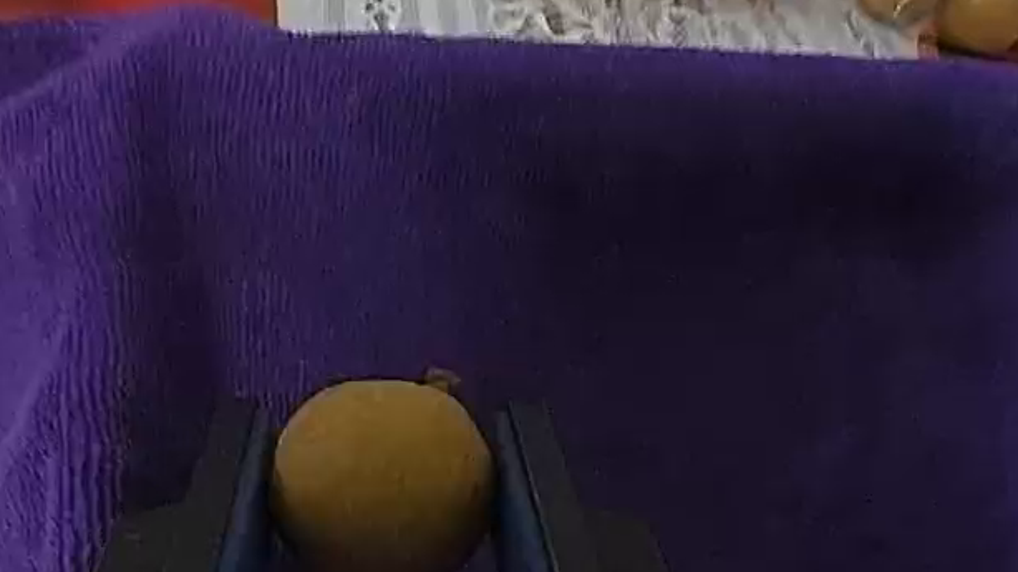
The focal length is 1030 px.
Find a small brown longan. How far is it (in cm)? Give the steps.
Position in the image: (383, 483)
Edge pixels: (271, 486), (496, 480)
Apparent size = sqrt((496 - 271)**2 + (486 - 480)**2) = 225 px
Physical size ~ 2.4 cm
Depth = focal length * physical size / apparent size = 1030 * 2.4 / 225 = 11.0 cm
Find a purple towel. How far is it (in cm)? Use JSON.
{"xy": [728, 284], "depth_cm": 17.5}
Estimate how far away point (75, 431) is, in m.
0.116
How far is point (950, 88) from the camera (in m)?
0.176
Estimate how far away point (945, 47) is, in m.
0.238
